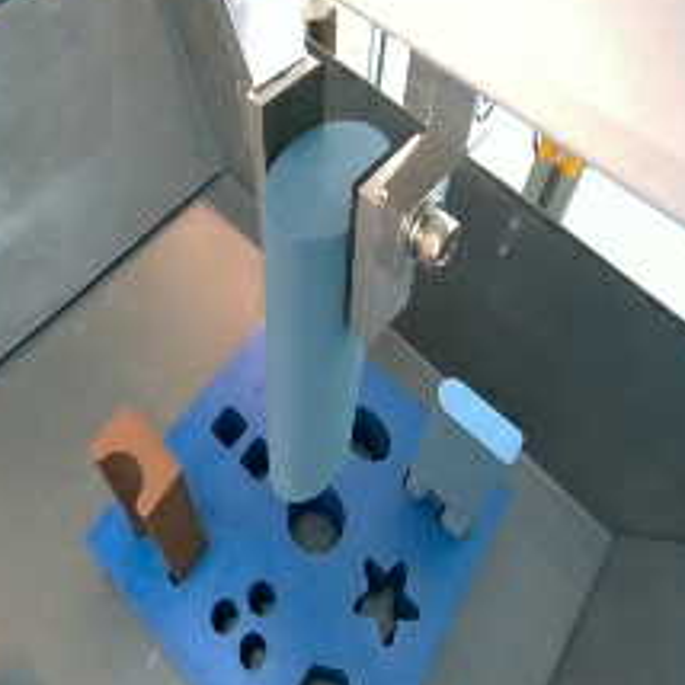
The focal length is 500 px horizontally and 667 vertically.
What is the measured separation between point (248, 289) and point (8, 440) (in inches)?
9.68

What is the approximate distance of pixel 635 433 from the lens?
1.288 feet

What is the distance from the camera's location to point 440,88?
0.336ft

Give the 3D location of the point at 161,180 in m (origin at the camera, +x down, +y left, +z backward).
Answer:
(-0.134, 0.200, -0.543)

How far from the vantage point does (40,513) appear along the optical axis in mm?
398

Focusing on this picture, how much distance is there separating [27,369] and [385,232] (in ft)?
1.523

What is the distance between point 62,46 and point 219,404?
1.062 ft

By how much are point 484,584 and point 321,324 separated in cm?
33.7

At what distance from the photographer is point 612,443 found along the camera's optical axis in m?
0.408

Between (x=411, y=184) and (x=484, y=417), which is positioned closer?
(x=411, y=184)

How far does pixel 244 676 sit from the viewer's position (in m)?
0.318

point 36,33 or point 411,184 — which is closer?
point 411,184

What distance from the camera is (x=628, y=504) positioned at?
0.417 m

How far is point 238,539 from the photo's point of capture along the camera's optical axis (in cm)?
35.7

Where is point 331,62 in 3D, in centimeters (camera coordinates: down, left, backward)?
(-18.8, 1.1, -45.1)

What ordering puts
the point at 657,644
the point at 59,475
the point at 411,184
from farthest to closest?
the point at 59,475 → the point at 657,644 → the point at 411,184

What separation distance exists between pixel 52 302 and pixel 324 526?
1.042 ft

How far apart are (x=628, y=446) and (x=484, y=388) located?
0.387 ft

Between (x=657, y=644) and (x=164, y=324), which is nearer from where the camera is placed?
(x=657, y=644)

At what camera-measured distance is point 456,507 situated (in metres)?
0.350

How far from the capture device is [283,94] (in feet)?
0.417

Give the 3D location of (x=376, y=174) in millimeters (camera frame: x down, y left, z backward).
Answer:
(-29, -7, -115)

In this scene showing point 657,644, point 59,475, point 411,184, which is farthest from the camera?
point 59,475
